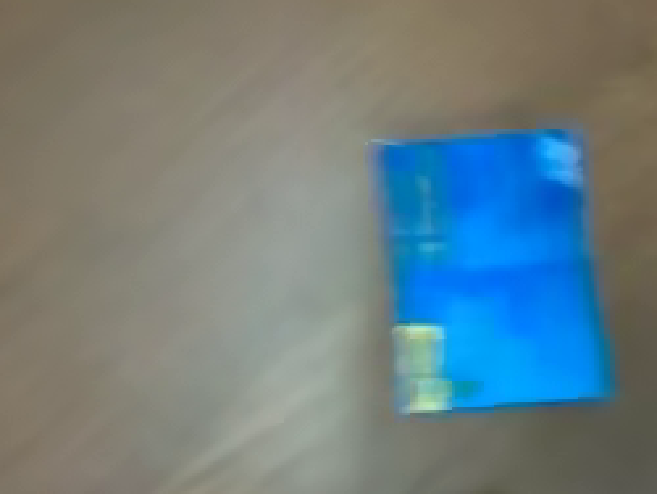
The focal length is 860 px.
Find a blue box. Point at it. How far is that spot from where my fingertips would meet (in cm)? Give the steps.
Where the fingertips would meet: at (316, 449), depth: about 9.5 cm
Blue box: at (495, 271), depth: about 35.3 cm
Ahead = object depth - fingertip depth = 35.3 - 9.5 = 25.8 cm
Right of the fingertips: about 7.4 cm
Down from the fingertips: about 2.2 cm
Total distance = sqrt(ahead^2 + right^2 + down^2) = sqrt(25.8^2 + 7.4^2 + 2.2^2) = 26.9 cm
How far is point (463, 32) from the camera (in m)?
0.403
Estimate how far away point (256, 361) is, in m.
0.387
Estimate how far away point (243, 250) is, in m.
0.396
